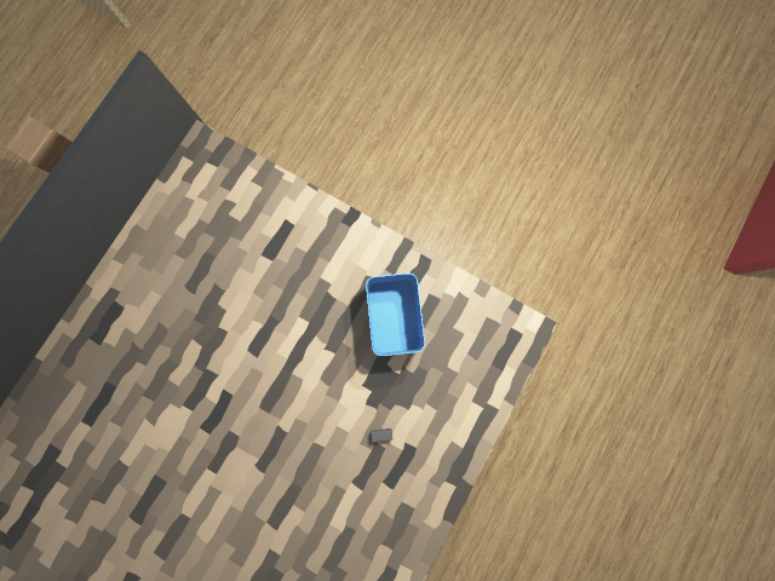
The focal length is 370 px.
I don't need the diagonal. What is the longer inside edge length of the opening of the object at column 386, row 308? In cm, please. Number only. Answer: 18.9
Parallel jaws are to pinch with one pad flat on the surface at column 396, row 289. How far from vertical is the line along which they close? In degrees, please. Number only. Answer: 0
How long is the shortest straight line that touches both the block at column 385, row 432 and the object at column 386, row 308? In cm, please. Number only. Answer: 19.4
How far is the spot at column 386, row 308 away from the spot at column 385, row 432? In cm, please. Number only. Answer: 32.1
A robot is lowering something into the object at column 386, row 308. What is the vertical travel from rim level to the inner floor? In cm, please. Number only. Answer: 10.8
